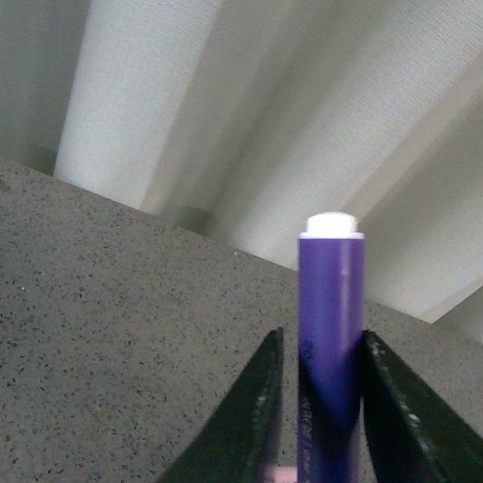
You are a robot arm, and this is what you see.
What is the separation between the fingertips and the purple pen located at (333,244), in mm? Return JSON.
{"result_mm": 28}
